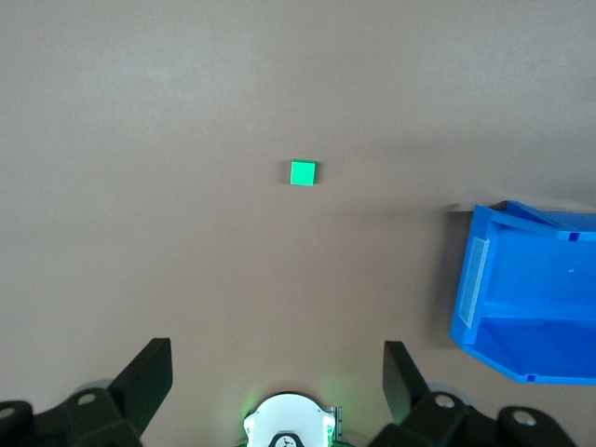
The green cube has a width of 4 cm.
